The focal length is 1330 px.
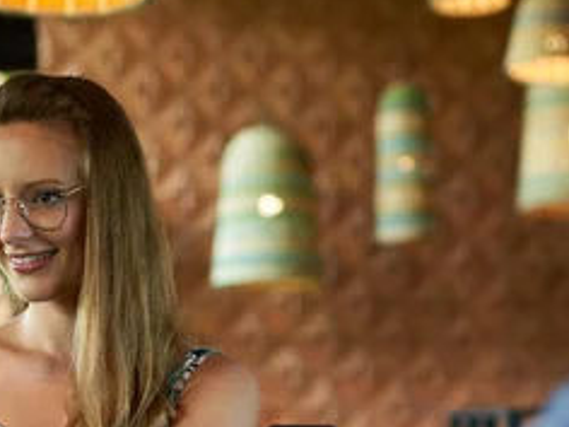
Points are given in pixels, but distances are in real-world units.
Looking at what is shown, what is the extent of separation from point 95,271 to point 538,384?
6.52m

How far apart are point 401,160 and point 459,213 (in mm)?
1887

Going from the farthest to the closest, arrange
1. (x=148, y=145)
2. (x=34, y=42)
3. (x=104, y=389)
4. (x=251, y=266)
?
(x=148, y=145), (x=251, y=266), (x=34, y=42), (x=104, y=389)

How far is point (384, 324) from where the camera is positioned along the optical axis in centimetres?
795

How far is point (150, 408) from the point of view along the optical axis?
1827 millimetres

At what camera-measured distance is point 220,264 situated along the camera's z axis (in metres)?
5.37

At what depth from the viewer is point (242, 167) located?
17.5 ft

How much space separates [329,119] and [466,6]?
2.79 m

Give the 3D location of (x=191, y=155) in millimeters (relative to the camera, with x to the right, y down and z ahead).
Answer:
(-546, -338, 7852)

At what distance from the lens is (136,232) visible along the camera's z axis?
1.93 metres

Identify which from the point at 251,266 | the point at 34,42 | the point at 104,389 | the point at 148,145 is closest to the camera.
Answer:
the point at 104,389

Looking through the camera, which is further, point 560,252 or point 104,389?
point 560,252

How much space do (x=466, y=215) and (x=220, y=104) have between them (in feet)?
5.30

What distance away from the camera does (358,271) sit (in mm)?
7969

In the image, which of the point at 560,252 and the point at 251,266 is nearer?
the point at 251,266

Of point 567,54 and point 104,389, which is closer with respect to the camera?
point 104,389

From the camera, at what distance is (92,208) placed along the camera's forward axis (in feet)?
6.20

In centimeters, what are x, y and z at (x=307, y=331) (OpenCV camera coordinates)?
(14, 70, 788)

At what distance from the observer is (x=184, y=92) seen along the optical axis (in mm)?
7910

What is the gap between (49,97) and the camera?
1943mm

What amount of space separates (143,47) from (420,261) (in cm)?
208

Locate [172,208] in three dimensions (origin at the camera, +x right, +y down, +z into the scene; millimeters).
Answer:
(-658, -27, 7817)

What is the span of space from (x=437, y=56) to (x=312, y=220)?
3049 mm
